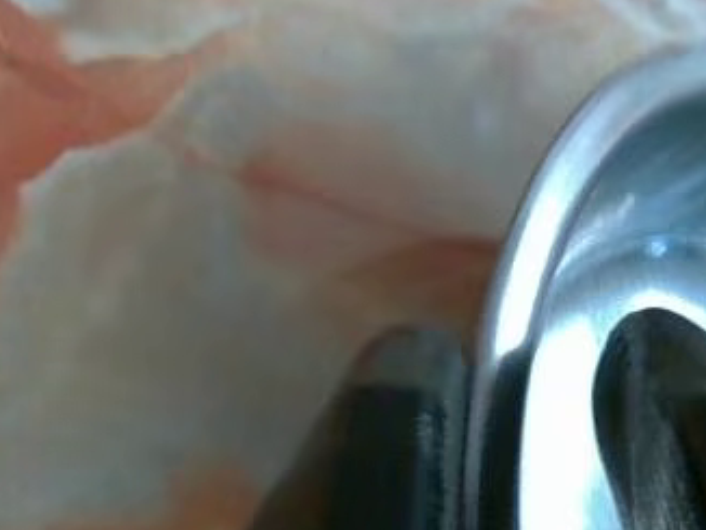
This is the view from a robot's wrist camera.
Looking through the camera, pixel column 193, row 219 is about 153mm away.
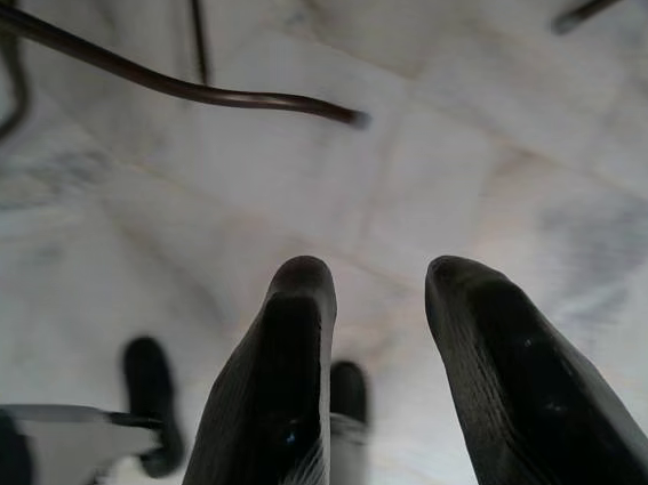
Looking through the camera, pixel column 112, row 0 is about 847mm away.
